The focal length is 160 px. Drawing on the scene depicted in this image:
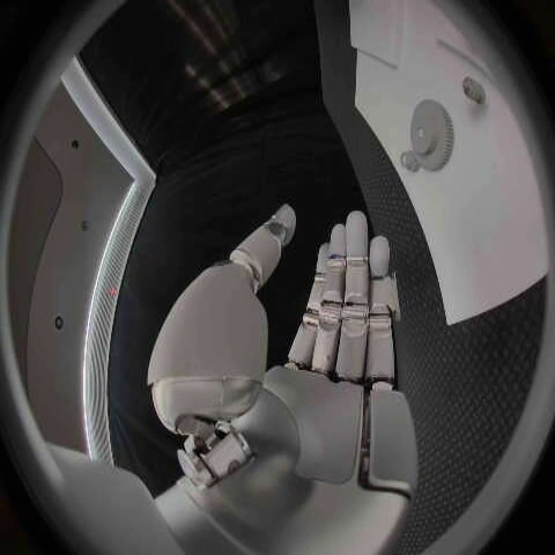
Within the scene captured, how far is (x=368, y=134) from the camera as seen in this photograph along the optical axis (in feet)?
0.75

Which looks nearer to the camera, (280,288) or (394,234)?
(394,234)

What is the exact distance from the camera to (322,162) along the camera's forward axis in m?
0.79

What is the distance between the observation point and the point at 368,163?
264mm

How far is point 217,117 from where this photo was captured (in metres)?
1.12

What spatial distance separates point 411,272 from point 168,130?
1946 millimetres

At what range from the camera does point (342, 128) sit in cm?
35.7

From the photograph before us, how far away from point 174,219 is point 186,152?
2.528 feet

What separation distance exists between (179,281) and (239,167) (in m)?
0.72

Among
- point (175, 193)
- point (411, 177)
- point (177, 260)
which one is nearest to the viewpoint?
point (411, 177)

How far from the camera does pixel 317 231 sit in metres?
0.69

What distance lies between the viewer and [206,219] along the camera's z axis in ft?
2.99

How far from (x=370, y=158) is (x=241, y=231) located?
66.7 centimetres

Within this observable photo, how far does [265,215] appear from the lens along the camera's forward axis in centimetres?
78.1

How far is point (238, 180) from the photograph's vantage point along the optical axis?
93.1 centimetres

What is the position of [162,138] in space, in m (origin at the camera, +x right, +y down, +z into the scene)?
(-1.198, -1.145, 1.110)

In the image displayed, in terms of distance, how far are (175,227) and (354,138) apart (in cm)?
118.9

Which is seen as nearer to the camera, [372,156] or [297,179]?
[372,156]

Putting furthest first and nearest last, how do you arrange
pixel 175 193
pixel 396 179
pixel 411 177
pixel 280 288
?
pixel 175 193, pixel 280 288, pixel 396 179, pixel 411 177

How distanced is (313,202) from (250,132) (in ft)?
2.83

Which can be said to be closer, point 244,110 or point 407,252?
point 407,252

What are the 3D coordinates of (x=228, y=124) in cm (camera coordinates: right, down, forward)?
(-48.5, -116.7, 118.9)

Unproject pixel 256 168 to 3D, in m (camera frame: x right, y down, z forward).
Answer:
(-0.150, -0.563, 0.920)
